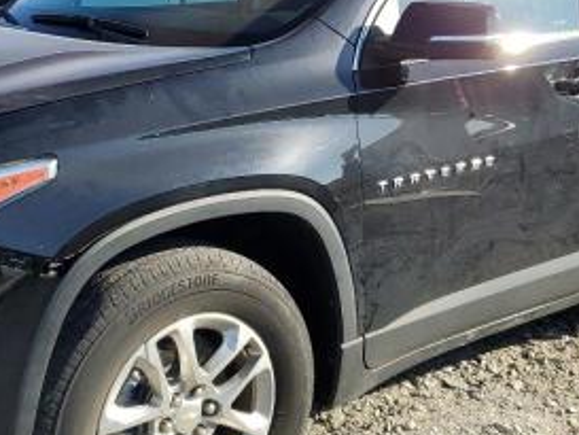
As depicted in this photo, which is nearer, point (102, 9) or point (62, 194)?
point (62, 194)

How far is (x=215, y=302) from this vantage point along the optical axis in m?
2.82

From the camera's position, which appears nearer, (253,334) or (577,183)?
(253,334)

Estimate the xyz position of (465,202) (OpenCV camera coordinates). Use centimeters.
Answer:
(53, -5, 338)

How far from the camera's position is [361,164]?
3.09m

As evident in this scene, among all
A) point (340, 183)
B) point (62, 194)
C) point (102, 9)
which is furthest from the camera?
point (102, 9)

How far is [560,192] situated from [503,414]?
0.83 metres

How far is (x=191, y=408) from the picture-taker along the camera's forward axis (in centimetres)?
288

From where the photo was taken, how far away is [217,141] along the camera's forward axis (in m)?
2.79

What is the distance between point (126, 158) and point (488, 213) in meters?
1.31

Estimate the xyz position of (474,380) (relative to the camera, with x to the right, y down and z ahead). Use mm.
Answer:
(691, 611, 4197)

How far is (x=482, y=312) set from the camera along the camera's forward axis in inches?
141

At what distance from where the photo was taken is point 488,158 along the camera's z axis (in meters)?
3.41

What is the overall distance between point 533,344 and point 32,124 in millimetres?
2671

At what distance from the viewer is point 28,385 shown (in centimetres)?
254

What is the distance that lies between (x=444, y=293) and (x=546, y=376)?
3.46ft

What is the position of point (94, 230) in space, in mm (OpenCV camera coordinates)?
(-453, 29, 2567)

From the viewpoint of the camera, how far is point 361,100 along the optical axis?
10.2ft

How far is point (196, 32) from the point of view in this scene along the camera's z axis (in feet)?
10.6

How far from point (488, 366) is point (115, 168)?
220 centimetres

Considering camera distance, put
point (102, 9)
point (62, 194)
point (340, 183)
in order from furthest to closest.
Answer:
point (102, 9) > point (340, 183) > point (62, 194)

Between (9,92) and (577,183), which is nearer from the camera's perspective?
(9,92)

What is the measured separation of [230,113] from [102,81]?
1.09ft
